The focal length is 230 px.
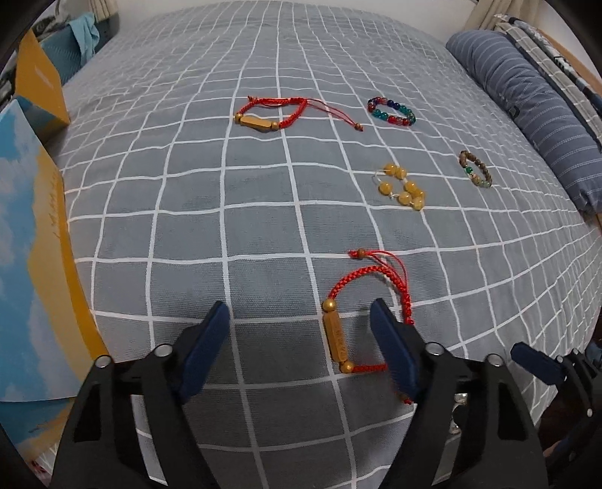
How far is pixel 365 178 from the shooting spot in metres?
0.172

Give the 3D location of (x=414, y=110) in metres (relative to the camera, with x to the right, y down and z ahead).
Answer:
(0.162, -0.192, 0.255)

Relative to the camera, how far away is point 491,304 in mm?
139

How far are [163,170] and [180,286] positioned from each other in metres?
0.099

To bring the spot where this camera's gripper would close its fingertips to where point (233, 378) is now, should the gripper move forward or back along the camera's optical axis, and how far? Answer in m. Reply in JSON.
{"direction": "back", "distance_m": 0.027}

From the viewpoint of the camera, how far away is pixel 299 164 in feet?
0.555

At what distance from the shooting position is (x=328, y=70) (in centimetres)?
28.6

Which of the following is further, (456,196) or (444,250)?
(456,196)

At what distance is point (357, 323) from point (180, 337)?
9.4 cm

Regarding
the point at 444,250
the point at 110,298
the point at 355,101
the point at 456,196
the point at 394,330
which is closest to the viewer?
the point at 394,330

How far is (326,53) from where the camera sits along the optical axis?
1.118 ft

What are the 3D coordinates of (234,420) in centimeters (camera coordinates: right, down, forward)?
(-3.3, 9.0, 9.1)

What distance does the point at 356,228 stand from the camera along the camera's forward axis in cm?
15.0

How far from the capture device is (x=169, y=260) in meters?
0.126

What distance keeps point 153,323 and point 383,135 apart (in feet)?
0.826

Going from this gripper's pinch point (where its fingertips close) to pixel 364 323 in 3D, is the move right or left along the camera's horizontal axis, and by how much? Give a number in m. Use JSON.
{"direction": "right", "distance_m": 0.039}

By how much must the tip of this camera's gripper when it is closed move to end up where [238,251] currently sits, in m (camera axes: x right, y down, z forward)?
(-0.035, -0.032, 0.004)

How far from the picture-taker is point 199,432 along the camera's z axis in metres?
0.084

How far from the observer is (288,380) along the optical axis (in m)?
0.108

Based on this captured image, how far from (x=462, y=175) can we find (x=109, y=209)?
13.05 inches

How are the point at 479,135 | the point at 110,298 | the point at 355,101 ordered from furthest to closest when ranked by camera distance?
the point at 479,135 → the point at 355,101 → the point at 110,298

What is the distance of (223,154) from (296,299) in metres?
0.125

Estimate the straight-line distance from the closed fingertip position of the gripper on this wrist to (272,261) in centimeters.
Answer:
3.0

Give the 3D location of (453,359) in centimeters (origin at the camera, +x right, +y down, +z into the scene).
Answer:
(5.6, 4.1, 6.3)

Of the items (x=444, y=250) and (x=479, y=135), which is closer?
(x=444, y=250)

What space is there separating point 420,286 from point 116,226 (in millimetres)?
218

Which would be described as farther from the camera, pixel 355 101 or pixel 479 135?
pixel 479 135
